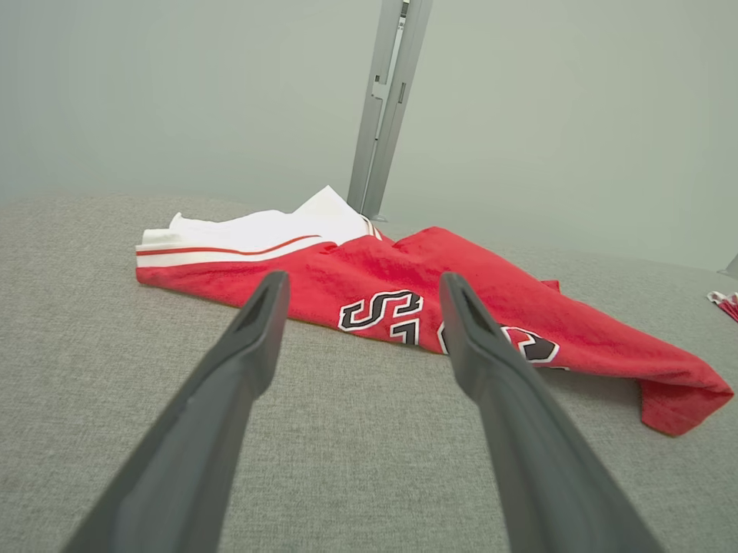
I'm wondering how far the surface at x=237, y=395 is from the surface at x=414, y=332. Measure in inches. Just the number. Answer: 8.1
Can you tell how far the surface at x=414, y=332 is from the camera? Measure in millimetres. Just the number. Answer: 271
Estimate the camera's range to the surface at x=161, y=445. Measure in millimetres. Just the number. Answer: 60
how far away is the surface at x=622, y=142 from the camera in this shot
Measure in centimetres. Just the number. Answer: 76.2
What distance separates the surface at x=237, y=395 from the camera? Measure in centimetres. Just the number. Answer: 7.4
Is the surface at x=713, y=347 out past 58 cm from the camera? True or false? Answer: False.
